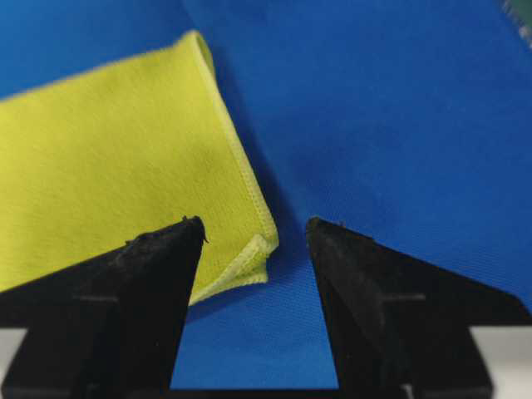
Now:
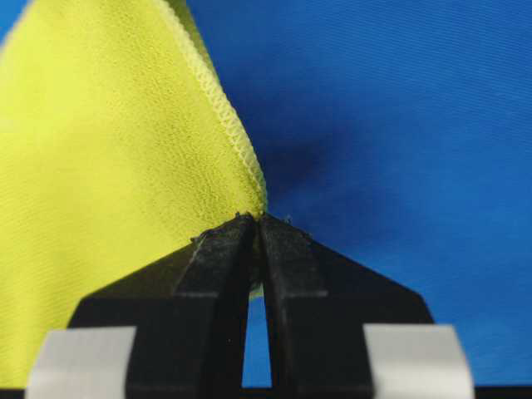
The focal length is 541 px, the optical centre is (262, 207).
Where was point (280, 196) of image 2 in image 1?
[289, 205]
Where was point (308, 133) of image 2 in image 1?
[313, 156]
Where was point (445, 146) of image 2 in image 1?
[424, 168]
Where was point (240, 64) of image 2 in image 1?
[258, 103]
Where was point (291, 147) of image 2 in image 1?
[298, 167]
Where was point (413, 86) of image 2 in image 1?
[397, 121]
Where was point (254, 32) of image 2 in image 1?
[270, 79]
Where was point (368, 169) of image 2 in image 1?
[362, 186]
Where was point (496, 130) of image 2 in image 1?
[466, 155]
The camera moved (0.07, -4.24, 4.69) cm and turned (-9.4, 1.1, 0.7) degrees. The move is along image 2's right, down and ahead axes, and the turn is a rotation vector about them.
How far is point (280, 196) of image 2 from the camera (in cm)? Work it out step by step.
Match in image 1: (289, 205)
Lens distortion: small
Corrected for the turn = (289, 205) rotated by (9.4, -1.1, -0.7) degrees = (278, 115)
Shift in y = 115 - 196 = -81 px
Pixels from centre = 115 - 207 = -92 px
Depth = (focal length · move down - pixels from centre · move ahead) / shift = (541 · (-4.24) - (-92) · 4.69) / (-81) = (-2293.84 - (-431.48)) / (-81) = -1862.36 / (-81) = 23.0 cm
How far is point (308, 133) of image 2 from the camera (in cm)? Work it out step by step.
Match in image 1: (313, 156)
Lens distortion: small
Corrected for the turn = (313, 156) rotated by (9.4, -1.1, -0.7) degrees = (303, 64)
Shift in y = 64 - 133 = -69 px
Pixels from centre = 64 - 207 = -143 px
Depth = (focal length · move down - pixels from centre · move ahead) / shift = (541 · (-4.24) - (-143) · 4.69) / (-69) = (-2293.84 - (-670.67)) / (-69) = -1623.17 / (-69) = 23.5 cm
